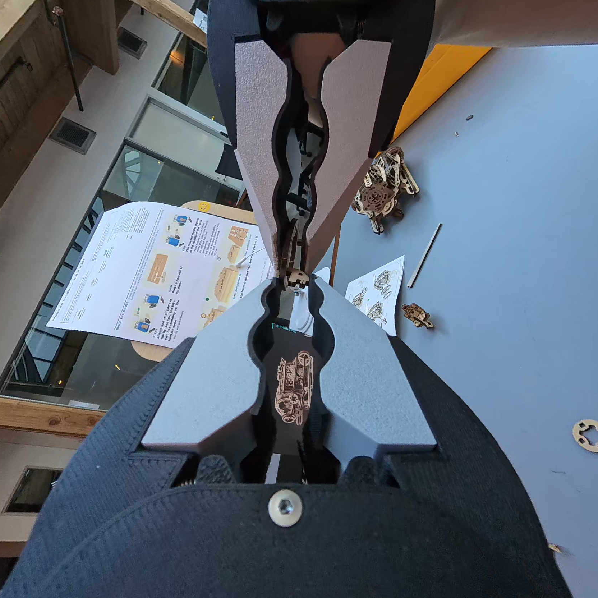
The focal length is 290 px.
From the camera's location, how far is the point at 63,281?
361.6 centimetres

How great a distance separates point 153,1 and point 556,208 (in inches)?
206.88

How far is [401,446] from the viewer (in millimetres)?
63

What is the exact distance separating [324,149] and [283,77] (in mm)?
34

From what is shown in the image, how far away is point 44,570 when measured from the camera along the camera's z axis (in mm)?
44

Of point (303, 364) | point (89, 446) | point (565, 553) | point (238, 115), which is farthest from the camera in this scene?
point (303, 364)

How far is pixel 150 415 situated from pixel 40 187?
199.42 inches

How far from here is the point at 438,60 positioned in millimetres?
444

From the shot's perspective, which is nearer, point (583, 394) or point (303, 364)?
point (583, 394)

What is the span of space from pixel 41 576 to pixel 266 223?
13.1cm

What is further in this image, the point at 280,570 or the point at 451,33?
the point at 451,33

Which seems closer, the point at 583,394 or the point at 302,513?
the point at 302,513

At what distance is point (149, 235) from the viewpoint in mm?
572

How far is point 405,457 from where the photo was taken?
0.200 feet

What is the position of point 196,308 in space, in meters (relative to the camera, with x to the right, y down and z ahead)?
(-0.193, 0.019, 0.539)

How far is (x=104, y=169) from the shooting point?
4.095m

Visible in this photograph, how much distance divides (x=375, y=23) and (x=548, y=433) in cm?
29.8

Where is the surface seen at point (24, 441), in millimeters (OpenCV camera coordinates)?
(-3299, 1718, 3375)

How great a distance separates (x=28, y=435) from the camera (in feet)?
11.245

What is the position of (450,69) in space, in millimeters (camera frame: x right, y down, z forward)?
(230, -350, 456)

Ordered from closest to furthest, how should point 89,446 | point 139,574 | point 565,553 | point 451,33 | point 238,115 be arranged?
point 139,574 → point 89,446 → point 238,115 → point 451,33 → point 565,553

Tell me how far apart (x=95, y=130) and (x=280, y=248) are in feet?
18.110

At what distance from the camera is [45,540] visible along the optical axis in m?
0.048
